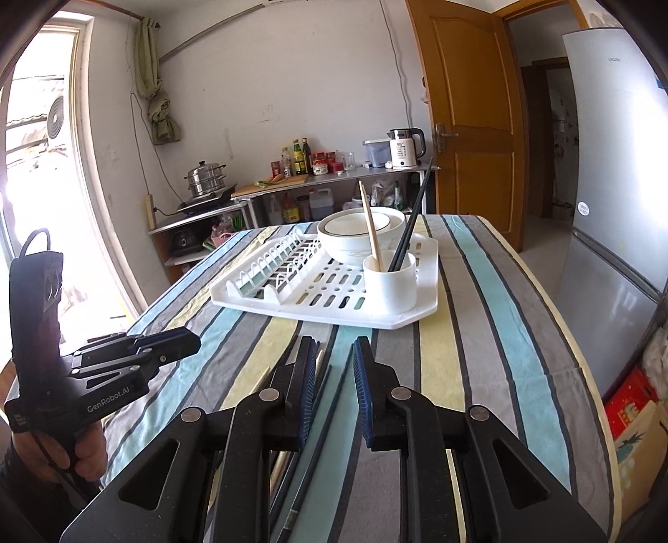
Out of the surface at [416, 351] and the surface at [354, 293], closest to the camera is the surface at [416, 351].
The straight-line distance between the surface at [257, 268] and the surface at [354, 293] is 9.1 inches.
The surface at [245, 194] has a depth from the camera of 52.7 inches.
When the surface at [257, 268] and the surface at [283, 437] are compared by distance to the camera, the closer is the surface at [283, 437].
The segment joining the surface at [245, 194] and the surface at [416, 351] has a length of 52.8 inches.
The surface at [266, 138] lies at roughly 62.0 inches from the camera.
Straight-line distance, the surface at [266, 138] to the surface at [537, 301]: 71.5 inches.
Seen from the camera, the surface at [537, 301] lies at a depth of 11.5 inches.
